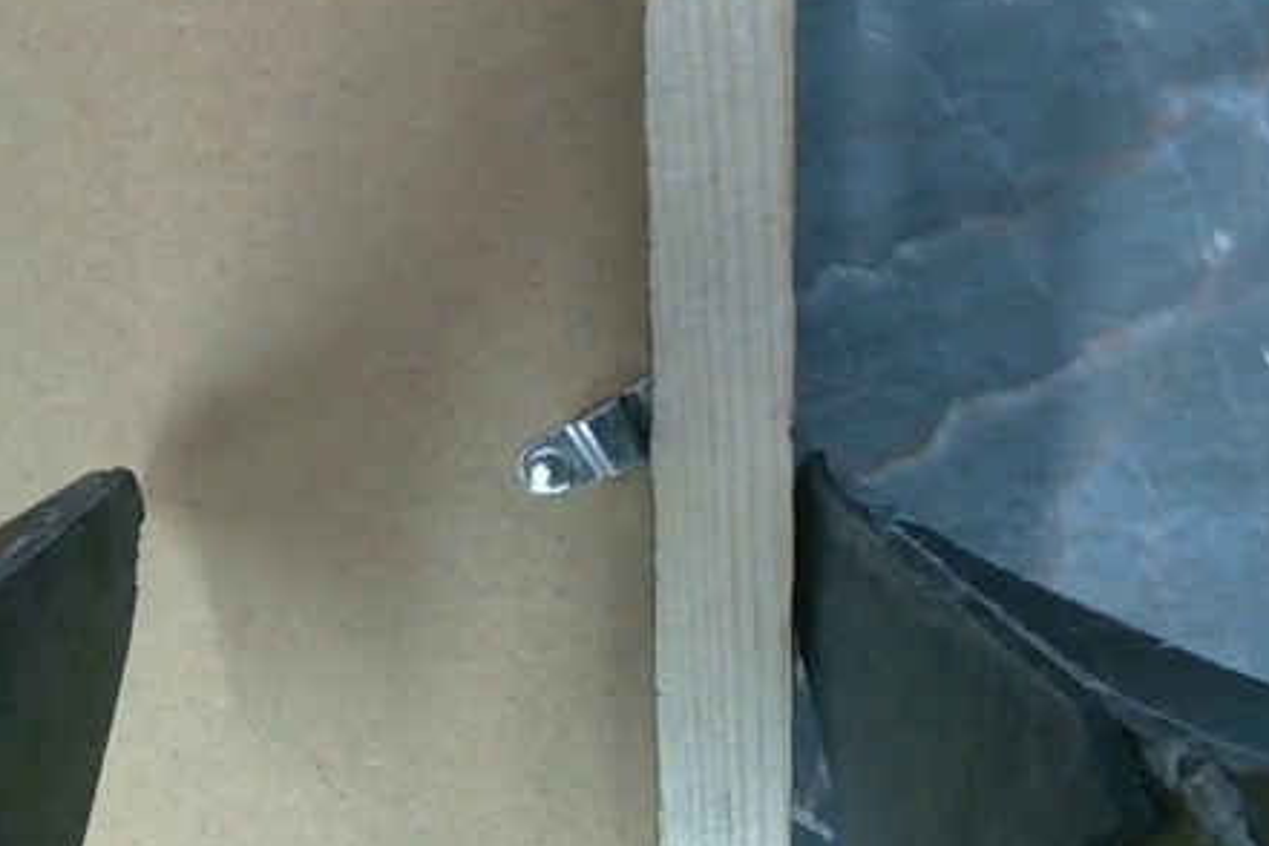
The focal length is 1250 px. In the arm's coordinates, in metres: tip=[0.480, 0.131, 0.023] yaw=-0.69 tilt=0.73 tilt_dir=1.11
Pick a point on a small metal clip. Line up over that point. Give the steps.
Small metal clip: at (591, 450)
Going straight down, the gripper lands at: (476, 470)
Gap right in the image ≈ 0.015 m
Gap up in the image ≈ 0.004 m
Image right, in the arm's axes = (cos(yaw), sin(yaw)) = (cos(-0.69), sin(-0.69)) = (0.771, -0.637)
Image up, in the arm's axes = (-sin(yaw), cos(yaw)) = (0.637, 0.771)
Move = gap right * image right + gap up * image up = 0.015 * (0.771, -0.637) + 0.004 * (0.637, 0.771) = (0.014, -0.006) m
New position = tip + move = (0.480, 0.131) + (0.014, -0.006) = (0.494, 0.125) m
Length of the move = sqrt(0.014^2 + (-0.006)^2) = 0.015 m
Lined up to begin with (within 0.02 m)? 0.015 < 0.02, so yes
